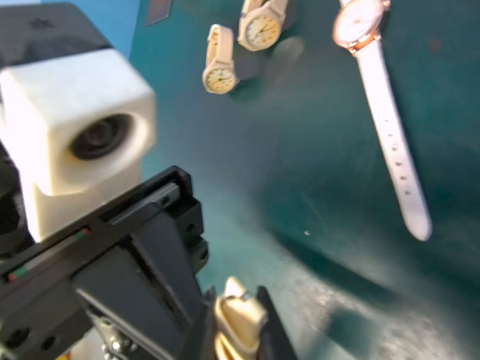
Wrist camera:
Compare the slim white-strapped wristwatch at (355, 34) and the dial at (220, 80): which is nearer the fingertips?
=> the slim white-strapped wristwatch
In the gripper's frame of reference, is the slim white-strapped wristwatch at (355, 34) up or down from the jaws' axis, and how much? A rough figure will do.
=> 3 inches up
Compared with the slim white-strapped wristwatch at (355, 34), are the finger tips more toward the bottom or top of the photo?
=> bottom
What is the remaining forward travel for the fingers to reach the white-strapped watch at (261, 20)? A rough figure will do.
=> around 7 inches
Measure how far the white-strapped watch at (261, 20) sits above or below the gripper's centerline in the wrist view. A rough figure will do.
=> 4 inches up
